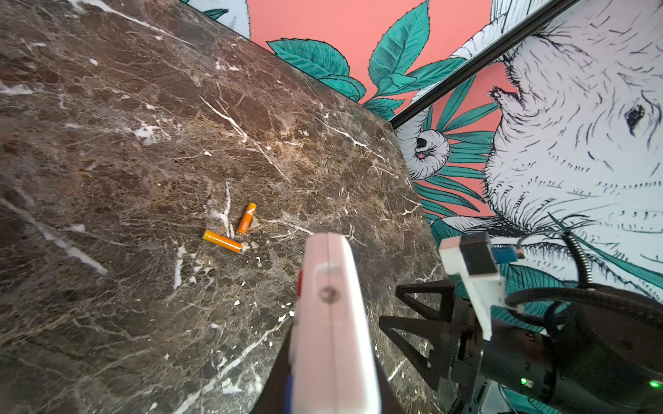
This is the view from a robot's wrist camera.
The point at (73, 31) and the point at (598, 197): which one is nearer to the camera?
The point at (73, 31).
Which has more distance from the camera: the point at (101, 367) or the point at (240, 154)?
The point at (240, 154).
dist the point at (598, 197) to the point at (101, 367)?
884 millimetres.
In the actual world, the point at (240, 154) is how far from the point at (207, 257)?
145 millimetres.
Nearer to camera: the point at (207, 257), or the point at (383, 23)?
The point at (207, 257).
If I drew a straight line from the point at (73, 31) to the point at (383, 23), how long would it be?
545 millimetres.
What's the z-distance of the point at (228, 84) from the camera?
371 millimetres.
